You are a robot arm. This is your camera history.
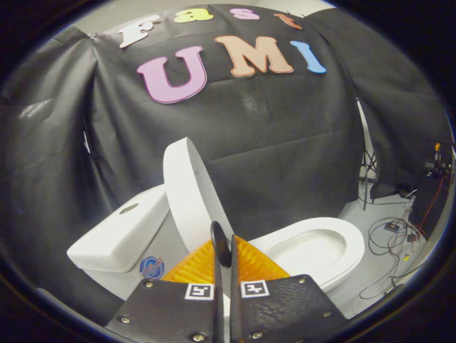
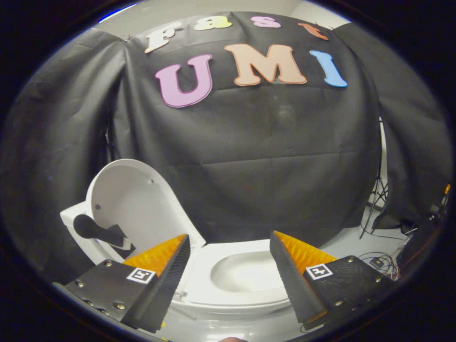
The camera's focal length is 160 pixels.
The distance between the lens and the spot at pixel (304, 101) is 0.613 m.
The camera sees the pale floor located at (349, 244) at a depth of 0.687 m.
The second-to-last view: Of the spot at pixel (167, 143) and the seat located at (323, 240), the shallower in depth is the seat located at (323, 240).
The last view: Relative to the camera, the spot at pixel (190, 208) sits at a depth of 0.788 m.
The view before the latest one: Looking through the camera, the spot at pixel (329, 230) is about 0.421 m away.
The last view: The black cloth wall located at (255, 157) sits 0.694 m from the camera.
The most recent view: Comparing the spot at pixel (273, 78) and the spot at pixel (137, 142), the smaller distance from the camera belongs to the spot at pixel (273, 78).
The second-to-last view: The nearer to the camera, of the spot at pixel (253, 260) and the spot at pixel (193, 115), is the spot at pixel (253, 260).
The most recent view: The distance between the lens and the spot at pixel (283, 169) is 0.685 m.
